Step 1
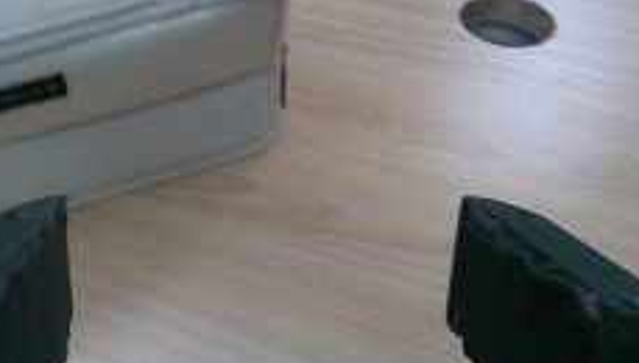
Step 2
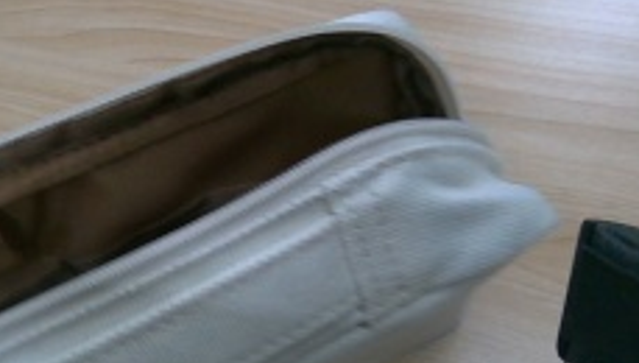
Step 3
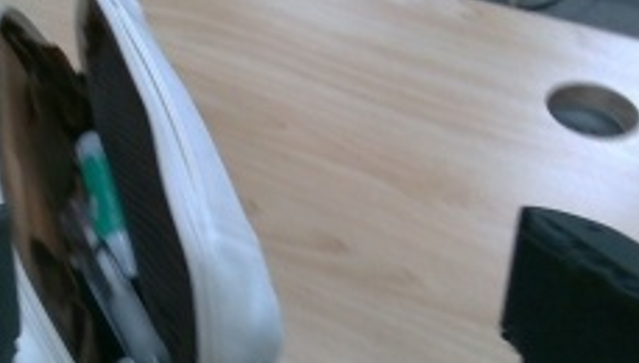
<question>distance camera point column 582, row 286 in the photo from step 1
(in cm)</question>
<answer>7.8 cm</answer>
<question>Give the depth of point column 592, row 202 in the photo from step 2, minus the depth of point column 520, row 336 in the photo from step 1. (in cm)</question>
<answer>14.9 cm</answer>
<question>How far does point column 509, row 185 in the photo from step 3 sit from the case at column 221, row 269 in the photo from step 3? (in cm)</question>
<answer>21.6 cm</answer>
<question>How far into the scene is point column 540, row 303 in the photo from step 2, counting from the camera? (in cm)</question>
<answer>21.8 cm</answer>
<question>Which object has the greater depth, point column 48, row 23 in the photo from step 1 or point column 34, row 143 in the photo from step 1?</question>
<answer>Point column 34, row 143 in the photo from step 1</answer>
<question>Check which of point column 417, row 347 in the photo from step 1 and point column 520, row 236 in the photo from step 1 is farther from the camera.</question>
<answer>Point column 417, row 347 in the photo from step 1</answer>
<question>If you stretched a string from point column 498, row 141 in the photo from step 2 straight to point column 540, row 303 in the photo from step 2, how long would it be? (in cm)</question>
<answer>6.6 cm</answer>
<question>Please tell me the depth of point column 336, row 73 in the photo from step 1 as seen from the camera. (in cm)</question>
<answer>31.9 cm</answer>
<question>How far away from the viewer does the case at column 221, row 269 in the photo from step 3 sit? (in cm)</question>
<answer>16.6 cm</answer>
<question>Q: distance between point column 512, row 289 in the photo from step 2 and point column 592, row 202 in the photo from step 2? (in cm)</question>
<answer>4.6 cm</answer>
